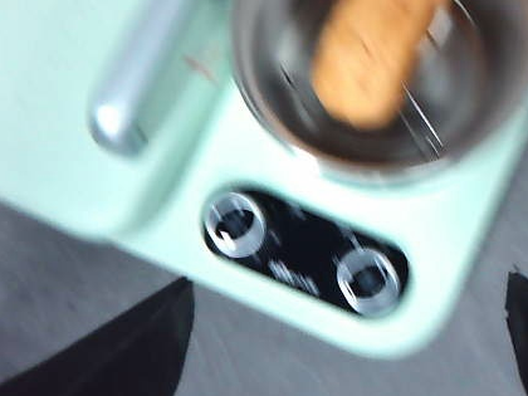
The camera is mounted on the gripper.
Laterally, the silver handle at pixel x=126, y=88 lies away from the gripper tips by 11.4 centimetres left.
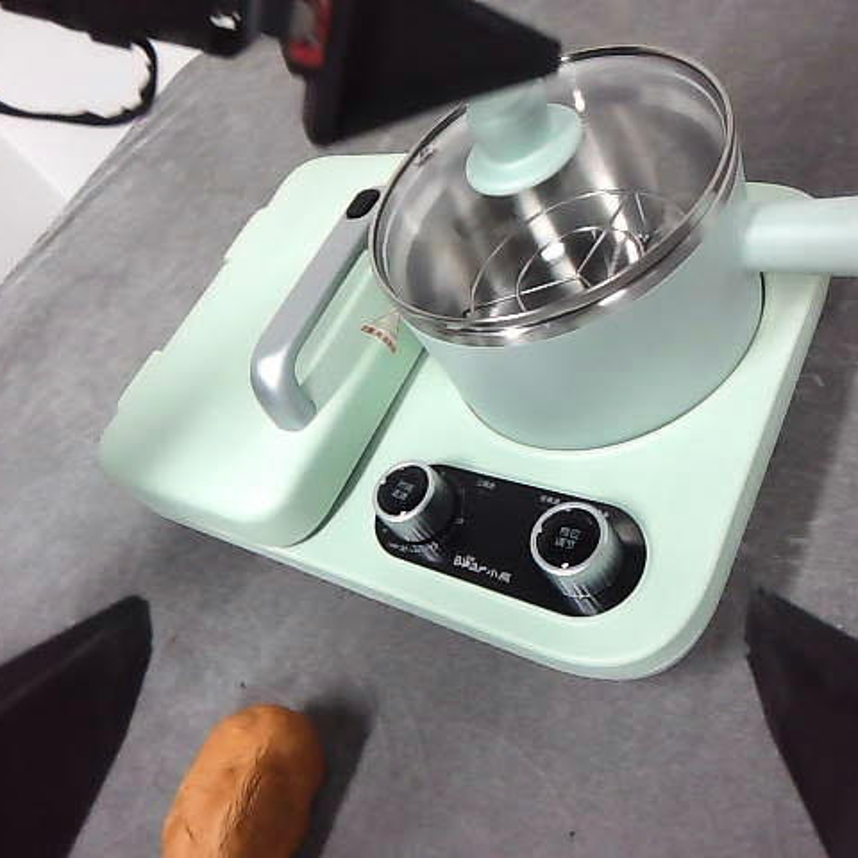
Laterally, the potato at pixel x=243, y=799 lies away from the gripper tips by 8.7 centimetres left.
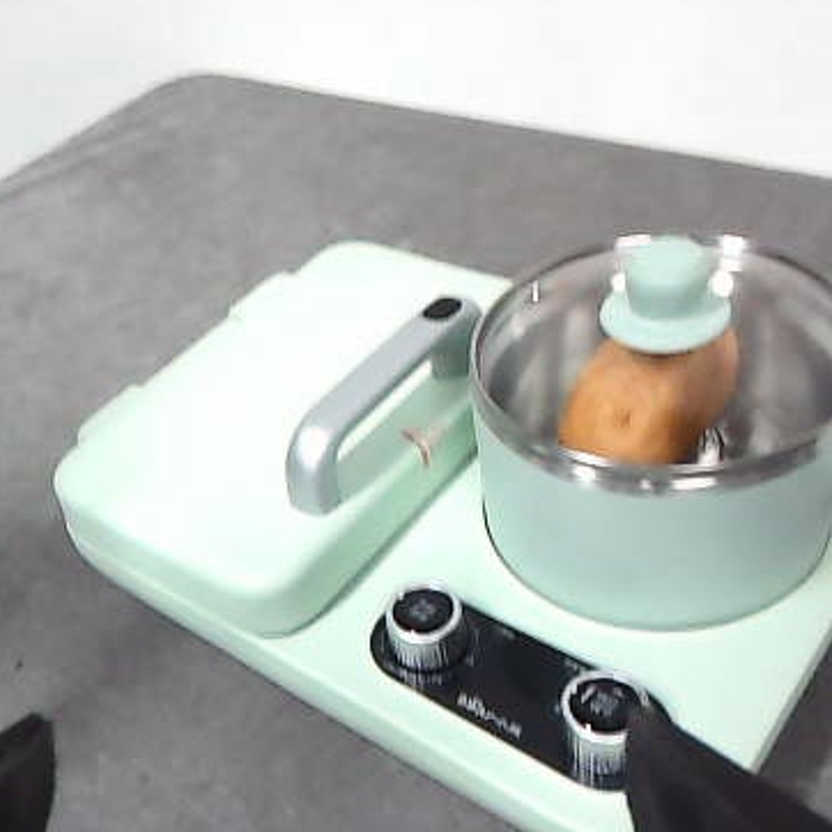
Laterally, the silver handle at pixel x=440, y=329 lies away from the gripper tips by 4.8 centimetres right.
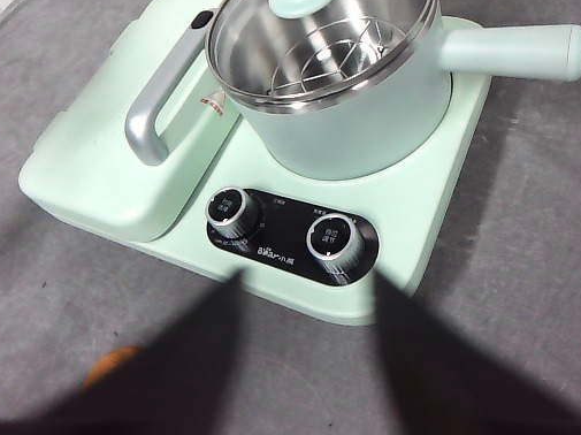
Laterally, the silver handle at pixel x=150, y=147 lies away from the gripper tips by 11.3 centimetres left.
